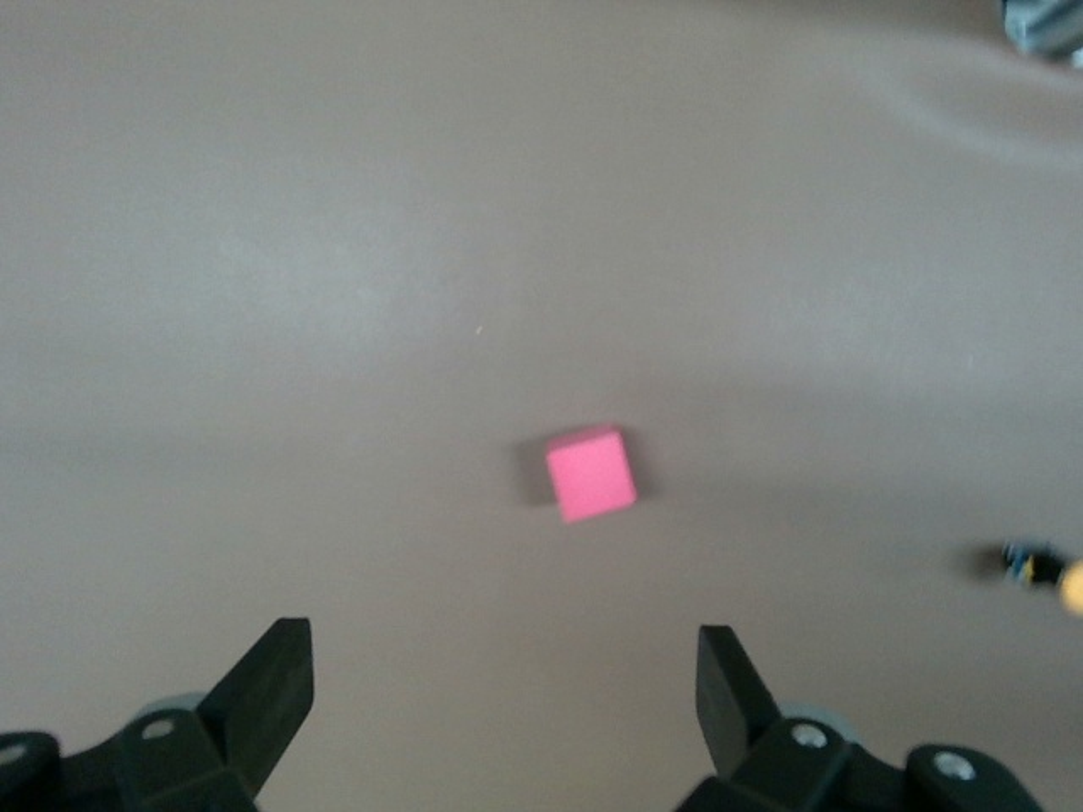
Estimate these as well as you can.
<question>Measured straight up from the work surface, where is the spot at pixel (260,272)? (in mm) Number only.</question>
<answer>0</answer>
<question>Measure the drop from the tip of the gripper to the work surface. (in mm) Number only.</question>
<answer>421</answer>
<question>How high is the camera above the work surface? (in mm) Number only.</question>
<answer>576</answer>
